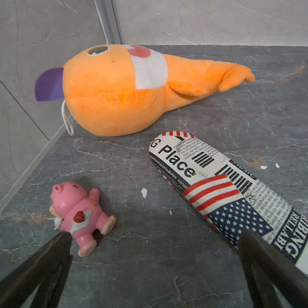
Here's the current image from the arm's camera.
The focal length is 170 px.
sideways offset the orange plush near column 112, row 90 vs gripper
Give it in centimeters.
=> Left: 3.9cm
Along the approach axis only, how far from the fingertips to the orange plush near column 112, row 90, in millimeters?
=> 104mm
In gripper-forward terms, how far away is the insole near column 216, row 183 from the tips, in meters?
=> 0.052m
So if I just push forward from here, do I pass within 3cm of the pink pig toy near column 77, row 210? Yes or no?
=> No
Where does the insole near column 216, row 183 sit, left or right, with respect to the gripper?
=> Right
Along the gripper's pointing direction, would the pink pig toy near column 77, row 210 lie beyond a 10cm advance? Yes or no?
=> No
